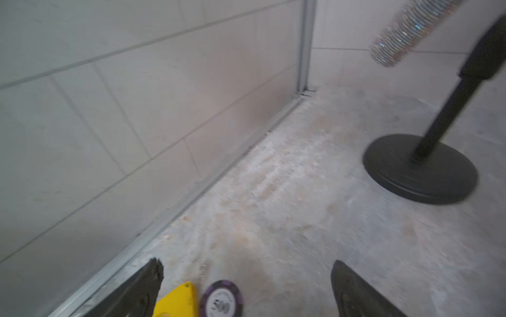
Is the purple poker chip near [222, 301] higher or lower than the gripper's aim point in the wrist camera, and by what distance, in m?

Just 0.086 m down.

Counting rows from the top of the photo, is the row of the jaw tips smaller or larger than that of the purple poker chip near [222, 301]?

The row number is smaller for the jaw tips.

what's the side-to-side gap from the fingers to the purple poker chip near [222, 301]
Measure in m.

Estimate: 0.023 m to the left.

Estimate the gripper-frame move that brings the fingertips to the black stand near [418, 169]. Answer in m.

Go 0.221 m to the right, 0.022 m down and 0.138 m forward.

